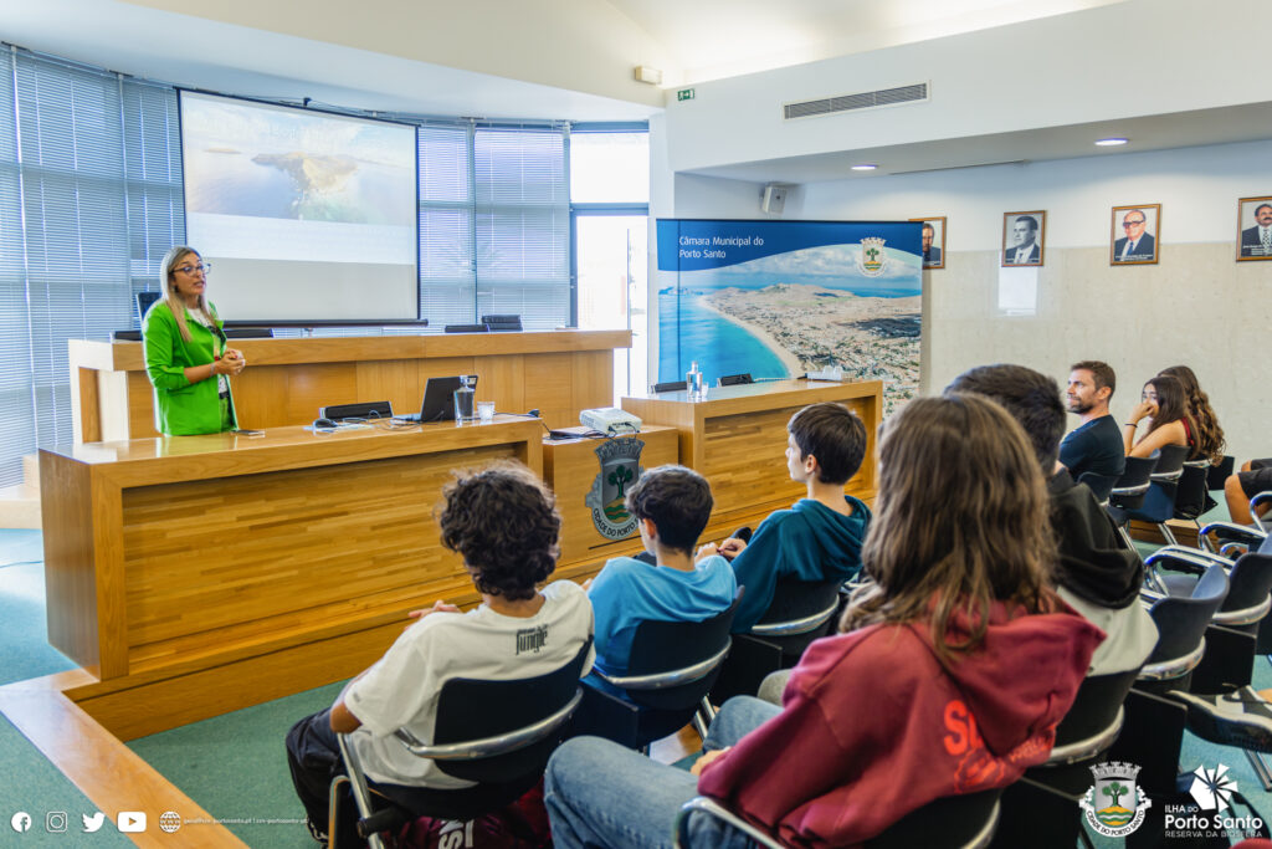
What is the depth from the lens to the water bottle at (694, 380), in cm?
512.5
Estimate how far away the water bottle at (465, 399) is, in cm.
408.2
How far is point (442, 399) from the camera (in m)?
4.000
